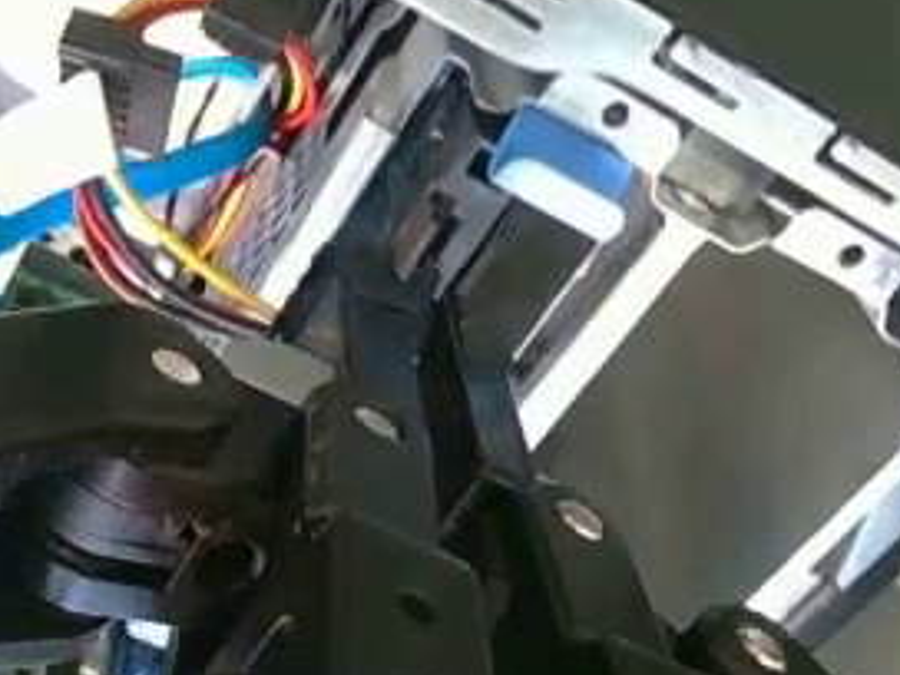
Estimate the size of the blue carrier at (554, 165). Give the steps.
True size ≈ 1.8 cm
Edges: (493, 132), (624, 203)
Size in pixels = √((624 - 493)² + (203 - 132)²) = 149 px
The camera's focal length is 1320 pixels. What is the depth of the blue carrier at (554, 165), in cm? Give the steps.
Distance = focal length × true size / size in pixels = 1320 × 1.8 / 149 = 15.9 cm
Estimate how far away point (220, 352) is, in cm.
12.8
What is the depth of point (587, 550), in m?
0.12
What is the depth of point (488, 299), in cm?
17.4
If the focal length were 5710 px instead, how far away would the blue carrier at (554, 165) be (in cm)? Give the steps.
Distance = focal length × true size / size in pixels = 5710 × 1.8 / 149 = 69.0 cm
